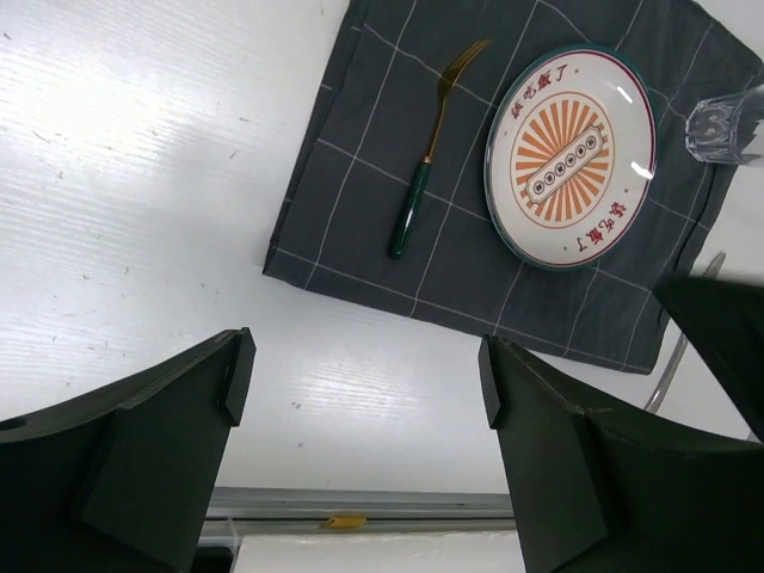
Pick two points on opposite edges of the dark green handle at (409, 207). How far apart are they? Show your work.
Real span ≈ 8.6 cm
Opposite edges: (392, 258), (427, 159)
Apparent span = √((427 − 392)² + (258 − 159)²) = 105 px
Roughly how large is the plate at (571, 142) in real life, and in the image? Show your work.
Real span ≈ 19.6 cm
Opposite edges: (570, 48), (570, 267)
Apparent span = 267 − 48 = 219 px
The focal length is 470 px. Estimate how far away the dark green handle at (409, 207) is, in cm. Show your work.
Distance = focal length × real span ÷ apparent span = 470 × 8.6 ÷ 105 = 38.5 cm
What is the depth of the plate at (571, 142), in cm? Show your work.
Distance = focal length × real span ÷ apparent span = 470 × 19.6 ÷ 219 = 42.1 cm
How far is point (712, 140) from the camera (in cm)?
47.8
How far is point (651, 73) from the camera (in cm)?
44.6
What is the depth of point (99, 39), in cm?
29.0
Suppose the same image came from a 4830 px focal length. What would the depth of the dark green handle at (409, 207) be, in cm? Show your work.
Distance = focal length × real span ÷ apparent span = 4830 × 8.6 ÷ 105 = 395.6 cm
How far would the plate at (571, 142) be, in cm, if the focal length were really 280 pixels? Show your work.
Distance = focal length × real span ÷ apparent span = 280 × 19.6 ÷ 219 = 25.1 cm
